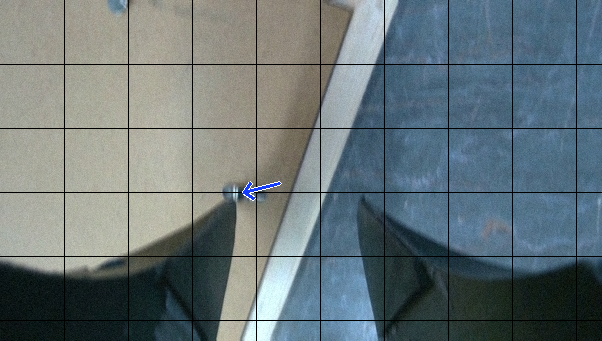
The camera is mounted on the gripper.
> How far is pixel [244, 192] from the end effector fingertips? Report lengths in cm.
3.4 cm.
